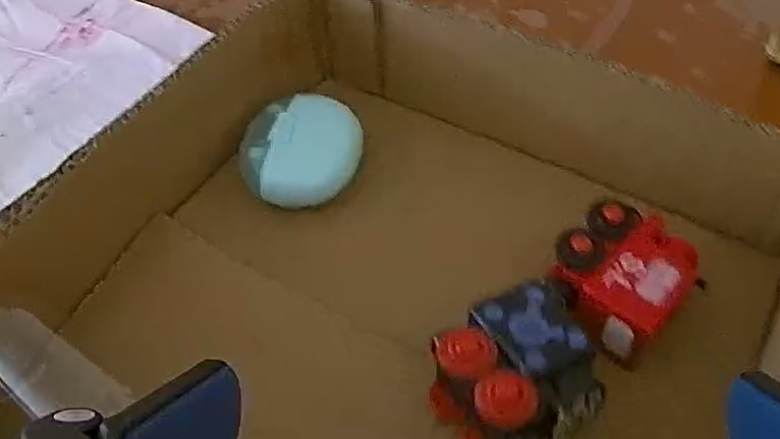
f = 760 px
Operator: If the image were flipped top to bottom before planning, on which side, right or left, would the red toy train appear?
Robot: Right
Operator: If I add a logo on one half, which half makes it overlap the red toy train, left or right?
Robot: Right
